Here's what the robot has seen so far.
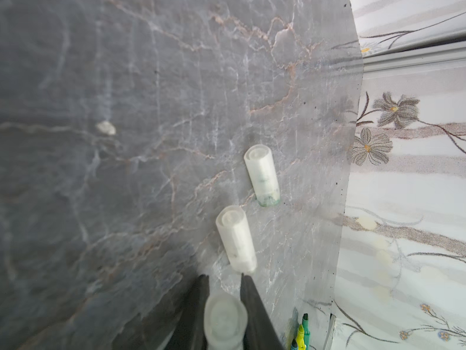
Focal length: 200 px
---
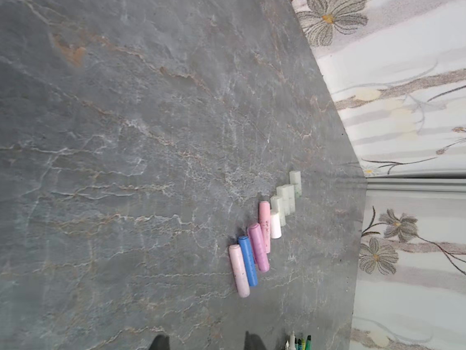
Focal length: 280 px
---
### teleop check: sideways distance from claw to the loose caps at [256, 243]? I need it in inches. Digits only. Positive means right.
2.3

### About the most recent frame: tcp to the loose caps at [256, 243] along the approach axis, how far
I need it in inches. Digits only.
7.4

